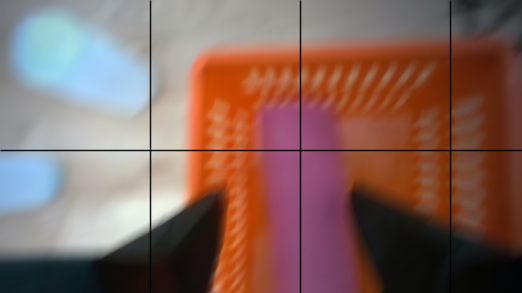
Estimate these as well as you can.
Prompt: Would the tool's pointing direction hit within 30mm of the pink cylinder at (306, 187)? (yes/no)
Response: yes

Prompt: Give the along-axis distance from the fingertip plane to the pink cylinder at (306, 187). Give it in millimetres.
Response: 20mm

